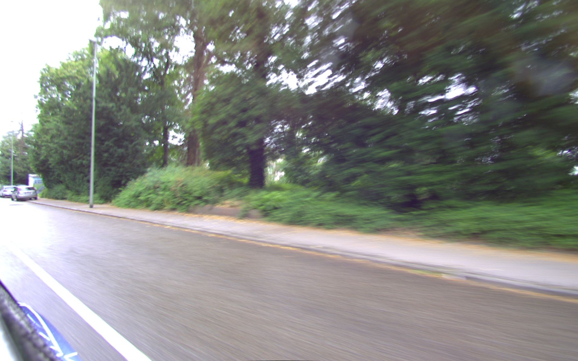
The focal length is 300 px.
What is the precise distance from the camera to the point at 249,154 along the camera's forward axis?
13.6 meters

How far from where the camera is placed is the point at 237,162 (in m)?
14.9

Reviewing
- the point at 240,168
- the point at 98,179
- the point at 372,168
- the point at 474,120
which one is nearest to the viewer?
the point at 474,120

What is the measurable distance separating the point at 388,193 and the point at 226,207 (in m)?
6.90

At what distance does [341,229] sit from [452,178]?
3.15m

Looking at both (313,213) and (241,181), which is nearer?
(313,213)

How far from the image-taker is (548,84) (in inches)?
244

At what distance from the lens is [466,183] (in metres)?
6.96

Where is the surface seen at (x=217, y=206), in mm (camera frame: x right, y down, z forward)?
(-2915, 1150, 12997)

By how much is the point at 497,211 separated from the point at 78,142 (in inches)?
904

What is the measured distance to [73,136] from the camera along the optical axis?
828 inches

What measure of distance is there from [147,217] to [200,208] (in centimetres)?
245

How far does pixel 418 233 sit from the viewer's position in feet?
24.3

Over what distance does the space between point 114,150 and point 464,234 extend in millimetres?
20661

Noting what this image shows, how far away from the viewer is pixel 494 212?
6373mm

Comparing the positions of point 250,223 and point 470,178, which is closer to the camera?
point 470,178

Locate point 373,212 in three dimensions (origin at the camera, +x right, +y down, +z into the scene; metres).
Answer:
(2.45, 0.88, 8.29)

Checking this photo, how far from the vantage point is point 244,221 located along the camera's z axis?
11.3 meters

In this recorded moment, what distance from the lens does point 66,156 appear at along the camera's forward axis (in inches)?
936

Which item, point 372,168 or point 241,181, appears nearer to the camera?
point 372,168

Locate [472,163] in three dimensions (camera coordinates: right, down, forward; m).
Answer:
(4.17, -0.35, 6.66)

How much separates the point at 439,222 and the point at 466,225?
675 millimetres

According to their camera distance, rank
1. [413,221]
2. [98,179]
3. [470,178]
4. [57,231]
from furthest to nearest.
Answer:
[98,179]
[57,231]
[413,221]
[470,178]
